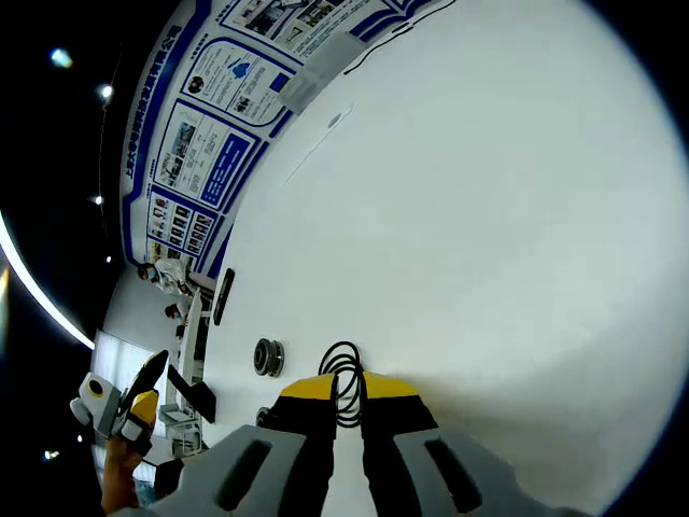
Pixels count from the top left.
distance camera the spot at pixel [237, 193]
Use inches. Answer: 91.2 in.
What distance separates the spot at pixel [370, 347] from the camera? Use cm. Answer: 14.0 cm.
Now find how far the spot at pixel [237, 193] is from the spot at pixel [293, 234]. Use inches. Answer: 97.7 in.
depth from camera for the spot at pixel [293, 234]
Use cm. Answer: 30.9 cm.
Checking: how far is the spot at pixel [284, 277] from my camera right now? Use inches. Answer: 11.0 in.
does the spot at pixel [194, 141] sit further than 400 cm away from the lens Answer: No.
